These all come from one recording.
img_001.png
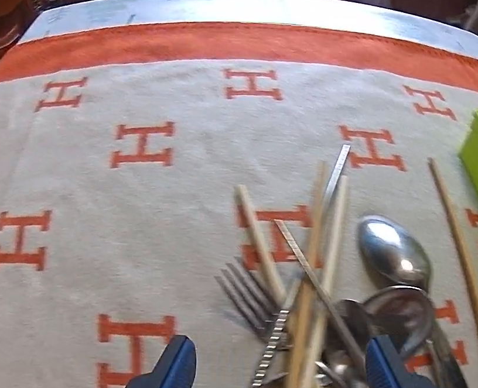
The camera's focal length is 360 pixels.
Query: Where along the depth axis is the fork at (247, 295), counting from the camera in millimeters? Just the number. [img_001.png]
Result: 198
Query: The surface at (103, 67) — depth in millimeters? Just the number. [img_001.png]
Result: 319
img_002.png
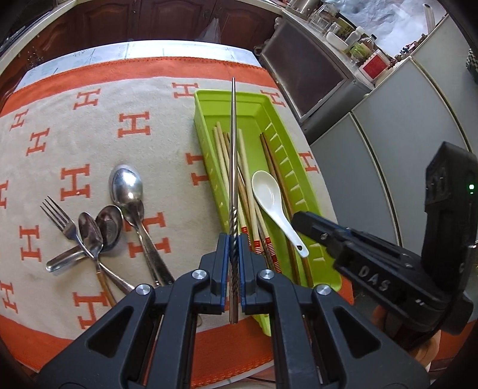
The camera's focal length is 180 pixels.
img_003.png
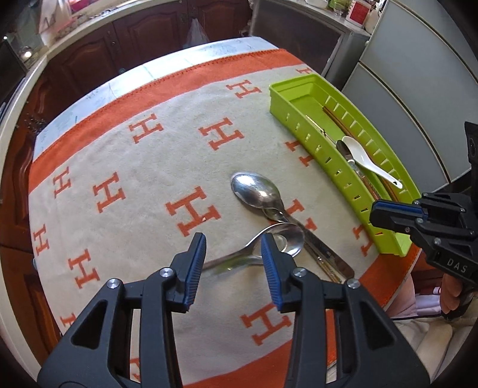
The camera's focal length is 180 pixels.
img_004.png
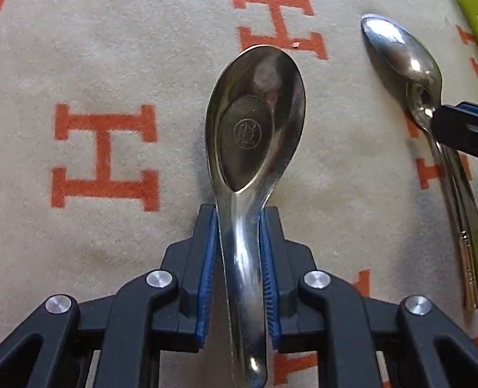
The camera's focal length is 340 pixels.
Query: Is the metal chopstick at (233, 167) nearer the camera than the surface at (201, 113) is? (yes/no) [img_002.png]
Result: yes
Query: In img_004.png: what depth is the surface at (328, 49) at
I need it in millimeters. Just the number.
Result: 159
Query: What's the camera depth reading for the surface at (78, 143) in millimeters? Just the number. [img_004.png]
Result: 127
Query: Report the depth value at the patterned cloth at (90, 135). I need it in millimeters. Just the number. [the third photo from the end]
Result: 186
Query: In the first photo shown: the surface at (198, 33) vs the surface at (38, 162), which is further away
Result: surface at (198, 33)
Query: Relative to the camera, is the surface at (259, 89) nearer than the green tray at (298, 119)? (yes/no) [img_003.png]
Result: no
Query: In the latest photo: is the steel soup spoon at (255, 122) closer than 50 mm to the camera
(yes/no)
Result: no
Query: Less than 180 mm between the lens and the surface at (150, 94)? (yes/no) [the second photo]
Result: no
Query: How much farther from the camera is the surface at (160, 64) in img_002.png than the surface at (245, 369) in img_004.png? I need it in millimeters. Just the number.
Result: 178
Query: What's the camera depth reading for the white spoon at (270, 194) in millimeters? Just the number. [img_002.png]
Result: 236
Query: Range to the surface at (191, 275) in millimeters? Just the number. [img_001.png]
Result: 204
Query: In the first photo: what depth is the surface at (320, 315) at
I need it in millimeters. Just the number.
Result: 176
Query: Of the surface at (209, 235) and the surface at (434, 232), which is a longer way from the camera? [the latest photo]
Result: surface at (434, 232)
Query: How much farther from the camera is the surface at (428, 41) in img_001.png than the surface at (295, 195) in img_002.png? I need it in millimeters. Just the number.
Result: 161
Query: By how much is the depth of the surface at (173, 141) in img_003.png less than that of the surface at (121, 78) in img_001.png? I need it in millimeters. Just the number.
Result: 73
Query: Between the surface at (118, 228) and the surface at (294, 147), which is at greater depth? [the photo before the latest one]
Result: surface at (294, 147)
